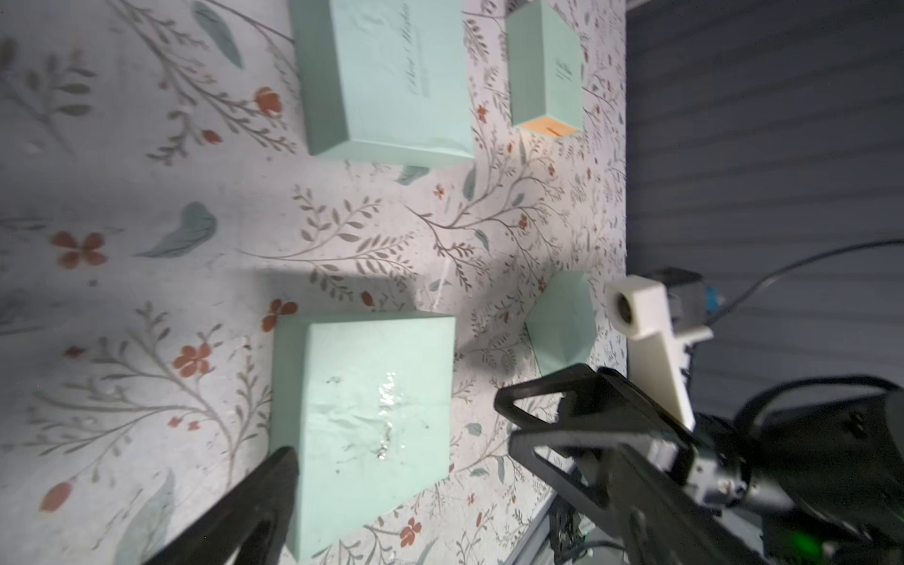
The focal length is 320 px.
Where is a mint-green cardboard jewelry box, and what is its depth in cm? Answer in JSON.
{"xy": [378, 52], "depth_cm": 14.9}
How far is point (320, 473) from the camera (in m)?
0.13
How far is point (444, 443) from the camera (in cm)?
18.7
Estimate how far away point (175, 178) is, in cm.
12.3
